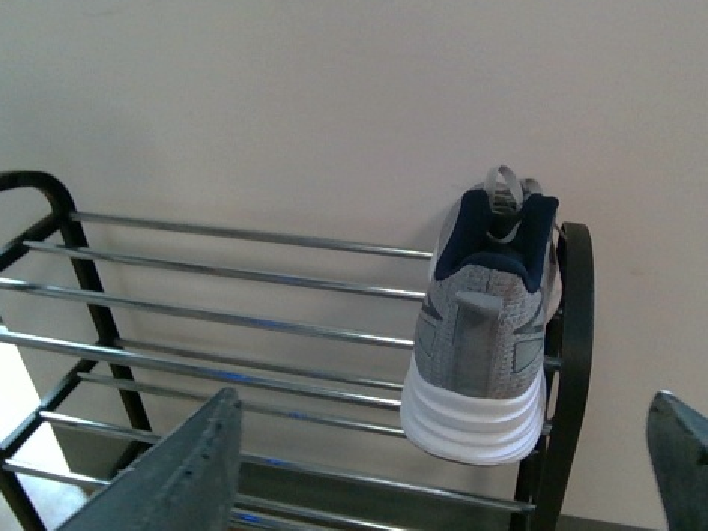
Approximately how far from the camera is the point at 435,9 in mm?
467

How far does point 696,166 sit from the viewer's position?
477 mm

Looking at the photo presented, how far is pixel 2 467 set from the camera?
59.4cm

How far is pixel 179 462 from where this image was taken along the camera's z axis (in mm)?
80

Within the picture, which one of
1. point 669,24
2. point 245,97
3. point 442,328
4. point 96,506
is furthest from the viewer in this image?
point 245,97

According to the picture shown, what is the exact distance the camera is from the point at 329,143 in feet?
1.791

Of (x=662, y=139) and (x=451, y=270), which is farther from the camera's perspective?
(x=662, y=139)

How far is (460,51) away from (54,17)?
1.184ft

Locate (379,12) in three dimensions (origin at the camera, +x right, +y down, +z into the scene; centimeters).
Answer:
(2.1, -20.1, 47.8)

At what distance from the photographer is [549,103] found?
0.481 m

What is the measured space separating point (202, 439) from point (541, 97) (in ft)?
1.515

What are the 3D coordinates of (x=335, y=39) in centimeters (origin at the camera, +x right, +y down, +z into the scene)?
(-1.4, -18.6, 49.7)

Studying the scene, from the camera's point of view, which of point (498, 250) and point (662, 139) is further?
point (662, 139)

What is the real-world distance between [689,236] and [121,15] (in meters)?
0.533

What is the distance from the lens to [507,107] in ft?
1.611

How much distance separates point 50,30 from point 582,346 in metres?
0.527

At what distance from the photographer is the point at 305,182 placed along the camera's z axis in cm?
57.0
